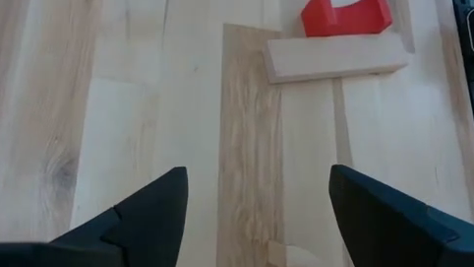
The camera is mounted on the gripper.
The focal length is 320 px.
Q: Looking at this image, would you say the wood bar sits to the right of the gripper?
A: Yes.
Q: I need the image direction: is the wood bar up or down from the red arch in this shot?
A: Down.
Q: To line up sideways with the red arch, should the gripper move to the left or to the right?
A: Right.
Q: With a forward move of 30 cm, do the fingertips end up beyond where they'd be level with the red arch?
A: Yes.
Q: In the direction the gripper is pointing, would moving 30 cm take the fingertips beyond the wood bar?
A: Yes.
